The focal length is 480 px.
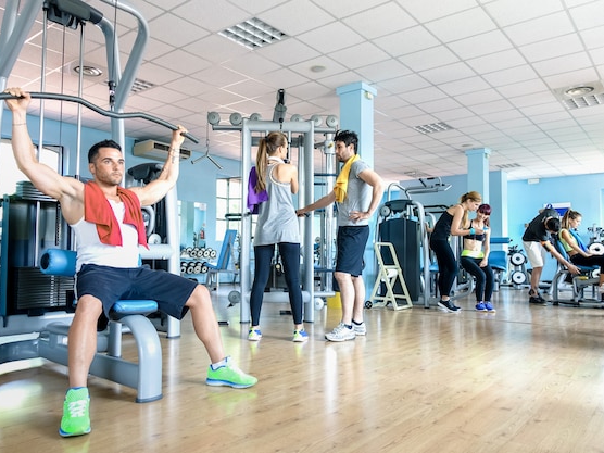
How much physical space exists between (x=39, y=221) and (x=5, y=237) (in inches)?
6.4

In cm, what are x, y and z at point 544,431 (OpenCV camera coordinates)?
(77, 65, 156)

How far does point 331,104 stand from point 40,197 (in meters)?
5.05

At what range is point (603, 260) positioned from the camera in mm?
5456

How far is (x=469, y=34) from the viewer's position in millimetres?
4647

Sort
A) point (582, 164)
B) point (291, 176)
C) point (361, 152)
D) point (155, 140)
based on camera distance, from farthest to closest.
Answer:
point (582, 164), point (155, 140), point (361, 152), point (291, 176)

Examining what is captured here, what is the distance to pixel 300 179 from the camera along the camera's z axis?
179 inches

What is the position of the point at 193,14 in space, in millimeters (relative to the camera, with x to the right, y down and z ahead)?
(-963, -1886, 4288)

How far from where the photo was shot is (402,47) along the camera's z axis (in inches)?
195

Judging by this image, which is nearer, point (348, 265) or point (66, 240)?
point (66, 240)

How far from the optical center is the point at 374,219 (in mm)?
6579

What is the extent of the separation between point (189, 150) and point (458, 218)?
5406mm

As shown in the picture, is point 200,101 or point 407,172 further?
point 407,172

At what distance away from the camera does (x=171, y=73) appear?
18.8ft

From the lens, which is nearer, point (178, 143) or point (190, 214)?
point (178, 143)

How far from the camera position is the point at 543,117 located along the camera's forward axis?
7.48 metres

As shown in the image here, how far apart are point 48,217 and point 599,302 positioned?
5.79 metres

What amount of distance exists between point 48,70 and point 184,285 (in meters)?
4.94

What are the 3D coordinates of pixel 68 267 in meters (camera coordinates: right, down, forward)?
(-0.92, 0.16, 1.90)

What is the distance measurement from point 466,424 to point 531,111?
6633mm

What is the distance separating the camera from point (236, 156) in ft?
34.9

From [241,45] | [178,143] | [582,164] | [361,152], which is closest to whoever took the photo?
[178,143]

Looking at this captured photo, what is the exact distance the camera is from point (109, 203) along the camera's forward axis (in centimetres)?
180
